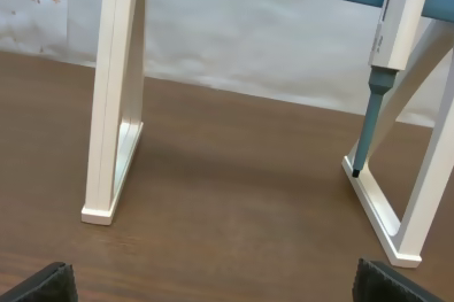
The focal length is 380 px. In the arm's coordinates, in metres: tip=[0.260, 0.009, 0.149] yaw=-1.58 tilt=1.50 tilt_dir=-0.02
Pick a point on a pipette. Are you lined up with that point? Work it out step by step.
Pipette: at (387, 56)
Where the gripper would land, going straight down: below the picture
Offset right in the picture ≈ 0.117 m
Offset up in the picture ≈ 0.204 m
Picture right, in the arm's axes = (cos(yaw), sin(yaw)) = (cos(-1.58), sin(-1.58)) = (-0.009, -1.000)
Picture up, in the arm's axes = (-sin(yaw), cos(yaw)) = (1.000, -0.009)
Move = offset right × picture right + offset up × picture up = 0.117 × (-0.009, -1.000) + 0.204 × (1.000, -0.009) = (0.203, -0.119) m
New position = tip + move = (0.260, 0.009) + (0.203, -0.119) = (0.463, -0.110) m
Distance to move = √(0.203² + (-0.119)²) = 0.235 m
Lined up (within 0.02 m)? 0.235 ≥ 0.02, so no
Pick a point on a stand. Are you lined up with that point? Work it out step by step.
Stand: at (115, 92)
Where the gripper would land, going straight down: below the picture
Offset right in the picture ≈ -0.076 m
Offset up in the picture ≈ 0.208 m
Picture right, in the arm's axes = (cos(yaw), sin(yaw)) = (cos(-1.58), sin(-1.58)) = (-0.009, -1.000)
Picture up, in the arm's axes = (-sin(yaw), cos(yaw)) = (1.000, -0.009)
Move = offset right × picture right + offset up × picture up = -0.076 × (-0.009, -1.000) + 0.208 × (1.000, -0.009) = (0.209, 0.074) m
New position = tip + move = (0.260, 0.009) + (0.209, 0.074) = (0.469, 0.083) m
Distance to move = √(0.209² + 0.074²) = 0.222 m
Lined up (within 0.02 m)? 0.222 ≥ 0.02, so no
